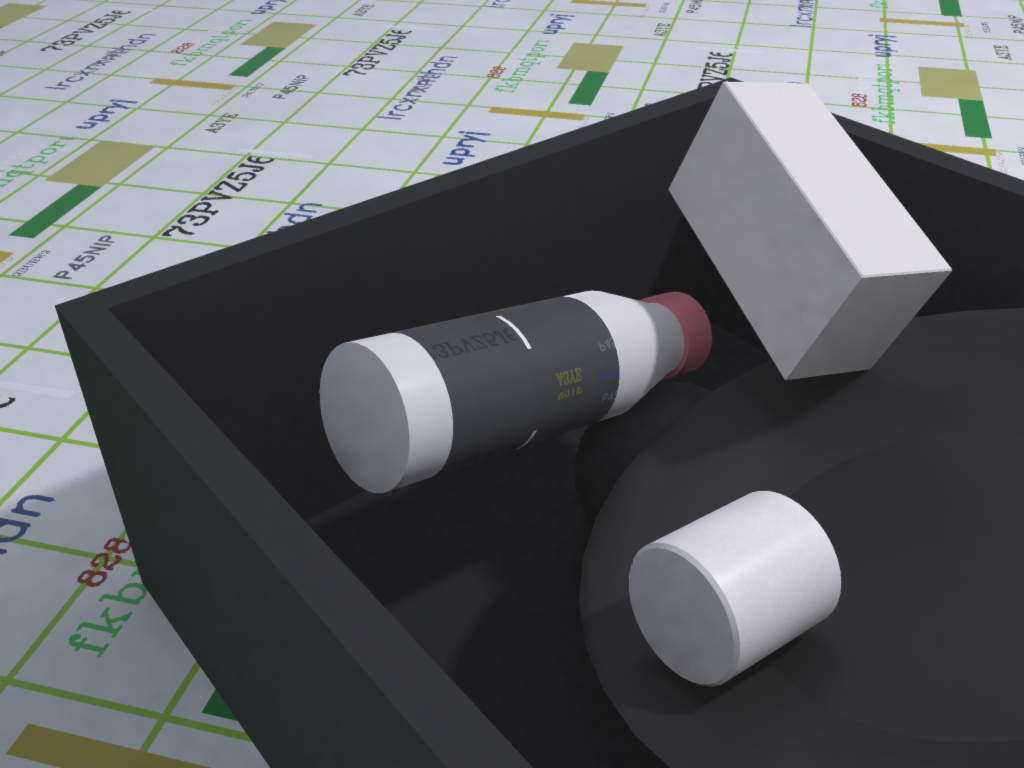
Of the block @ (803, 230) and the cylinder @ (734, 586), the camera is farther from the block.
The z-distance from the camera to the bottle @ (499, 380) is 301 mm.
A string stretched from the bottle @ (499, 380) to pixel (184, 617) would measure 137 mm.
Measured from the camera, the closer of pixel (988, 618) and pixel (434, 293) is pixel (988, 618).
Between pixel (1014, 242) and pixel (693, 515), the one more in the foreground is pixel (693, 515).
